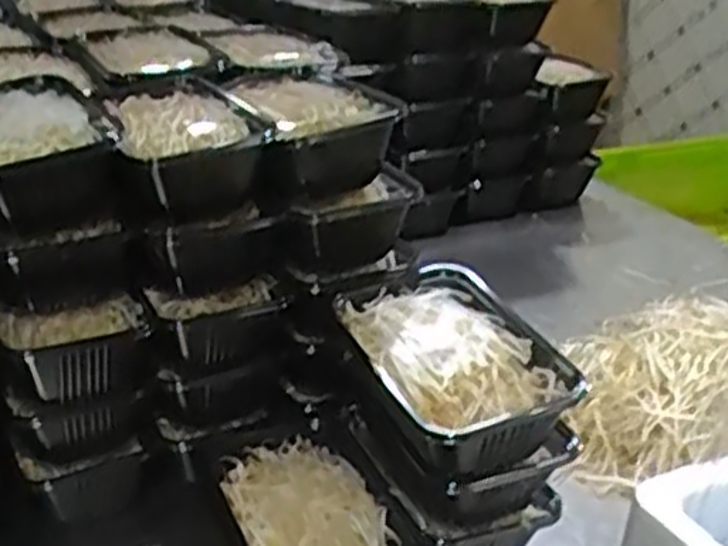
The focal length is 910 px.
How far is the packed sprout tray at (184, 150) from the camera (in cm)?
72.1
